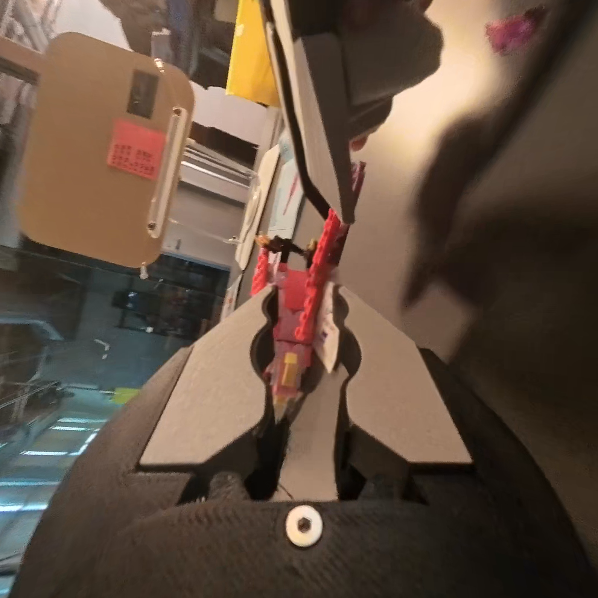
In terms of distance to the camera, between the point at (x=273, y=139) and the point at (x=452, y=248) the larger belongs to the point at (x=273, y=139).
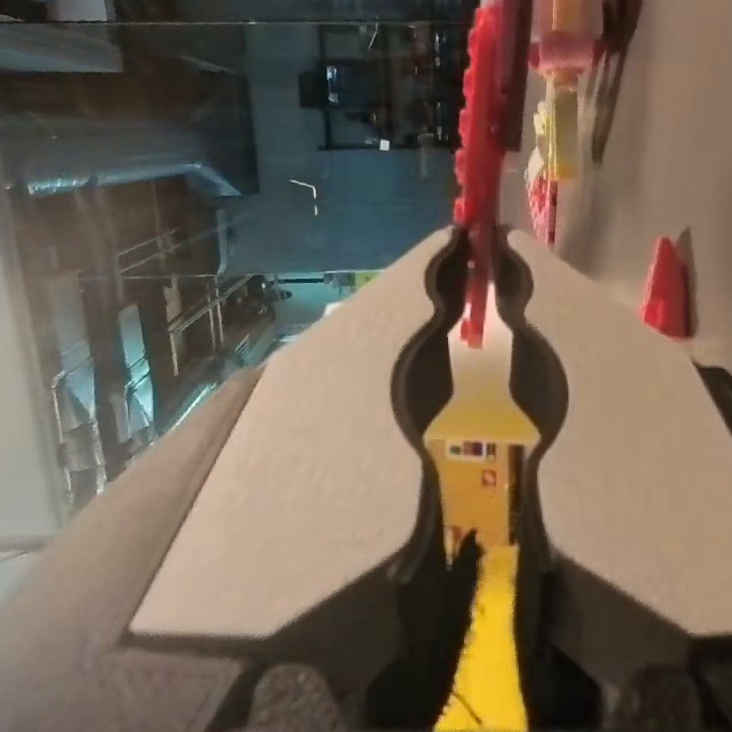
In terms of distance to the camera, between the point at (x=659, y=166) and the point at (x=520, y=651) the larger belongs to the point at (x=520, y=651).
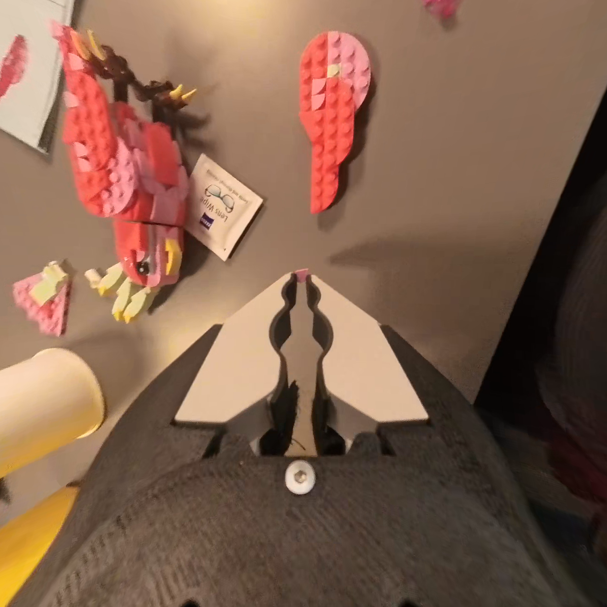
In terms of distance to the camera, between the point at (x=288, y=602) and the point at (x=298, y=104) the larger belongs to the point at (x=298, y=104).
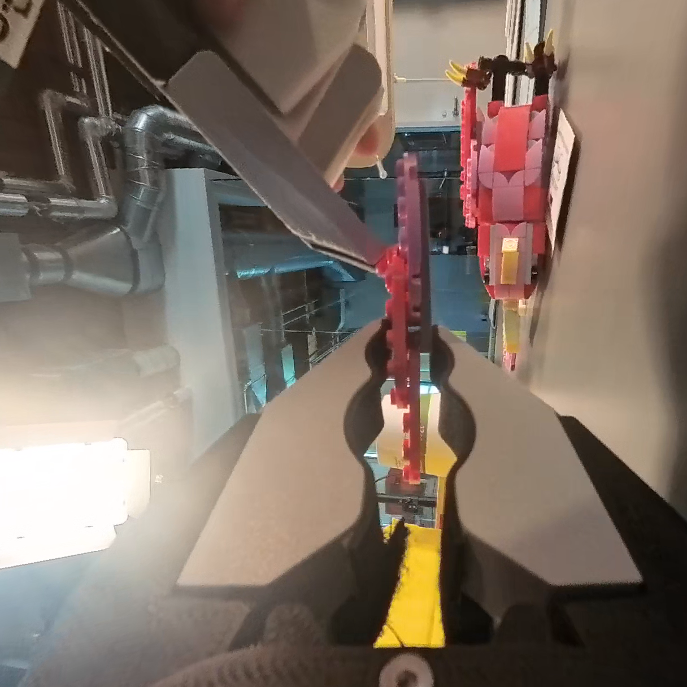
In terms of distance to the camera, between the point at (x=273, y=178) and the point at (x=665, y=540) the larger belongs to the point at (x=273, y=178).
